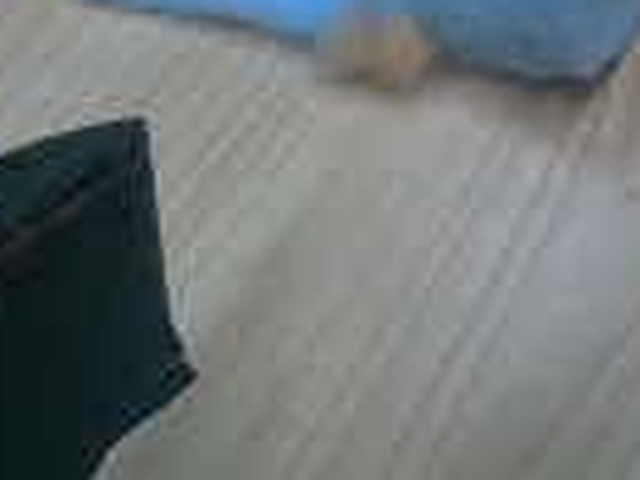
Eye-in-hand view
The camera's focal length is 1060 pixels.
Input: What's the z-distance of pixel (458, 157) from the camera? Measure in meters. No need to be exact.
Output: Looks like 0.15 meters.
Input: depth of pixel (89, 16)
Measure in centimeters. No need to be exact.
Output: It's 19 centimeters away.
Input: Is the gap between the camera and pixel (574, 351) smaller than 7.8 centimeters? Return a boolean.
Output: False
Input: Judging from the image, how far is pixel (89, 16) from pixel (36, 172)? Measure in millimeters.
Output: Roughly 115 millimeters.
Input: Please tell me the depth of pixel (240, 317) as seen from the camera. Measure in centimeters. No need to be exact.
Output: Depth: 15 centimeters.
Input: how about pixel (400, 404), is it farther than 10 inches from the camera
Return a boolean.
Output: False
